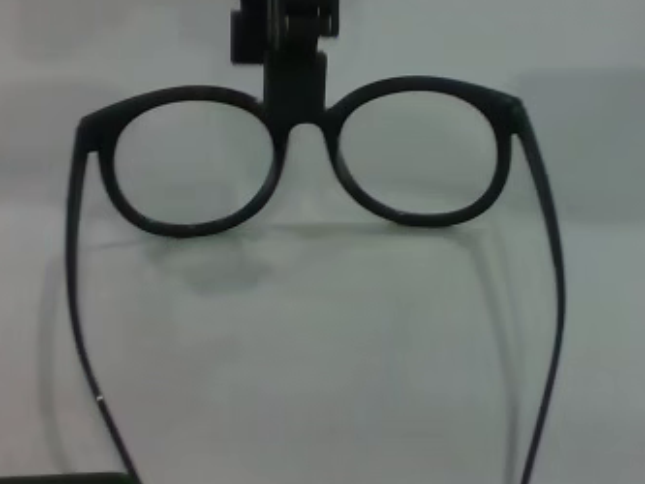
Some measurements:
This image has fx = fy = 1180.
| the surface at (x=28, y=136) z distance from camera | 48 centimetres |
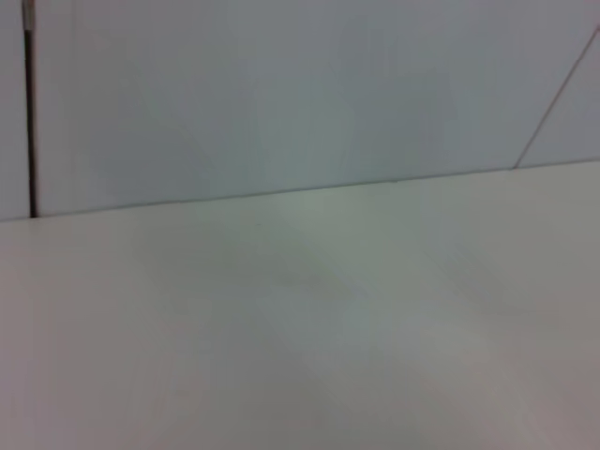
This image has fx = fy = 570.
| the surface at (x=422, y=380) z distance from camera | 30 centimetres |
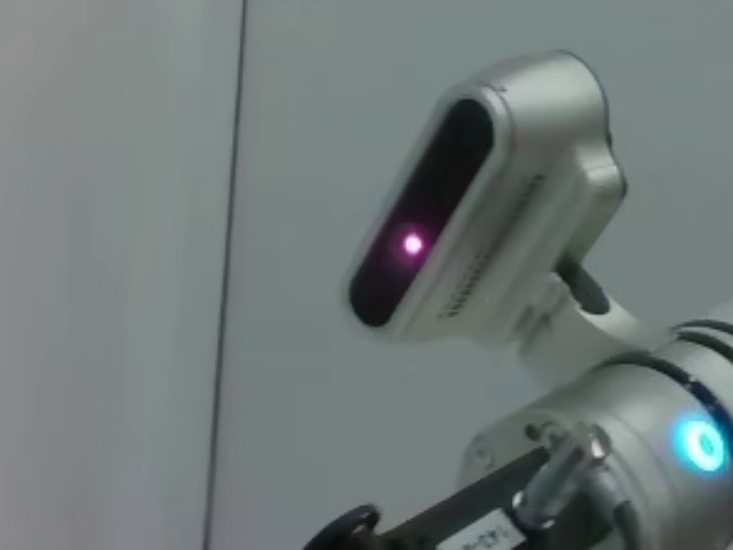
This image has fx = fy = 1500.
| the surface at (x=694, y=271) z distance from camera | 79 centimetres |
